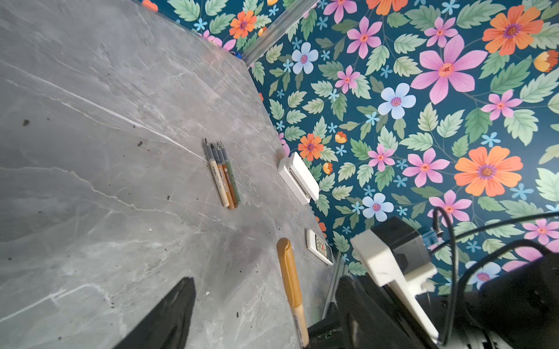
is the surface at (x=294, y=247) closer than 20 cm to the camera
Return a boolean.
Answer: False
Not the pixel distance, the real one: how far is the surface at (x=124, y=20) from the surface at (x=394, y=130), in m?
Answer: 0.66 m
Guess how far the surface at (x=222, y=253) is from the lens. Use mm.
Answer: 305 mm
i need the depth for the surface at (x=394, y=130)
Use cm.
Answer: 56 cm
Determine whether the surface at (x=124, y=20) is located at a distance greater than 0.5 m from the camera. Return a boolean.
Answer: False
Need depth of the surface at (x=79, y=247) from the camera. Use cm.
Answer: 18 cm
